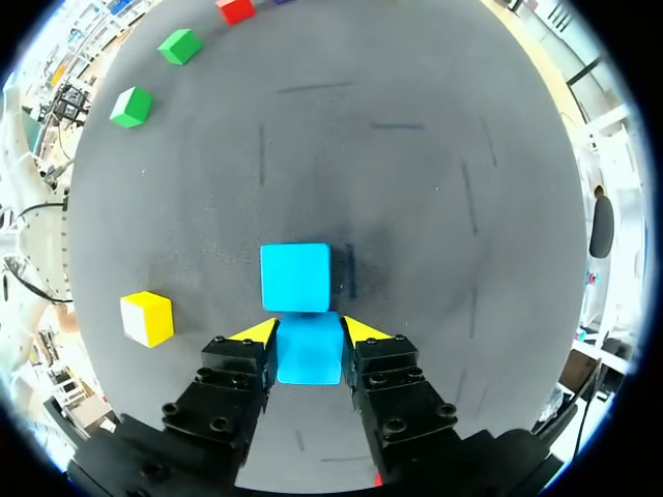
Not the length, the width: how wide is the plain blue cube at (295,269)?

0.030 m

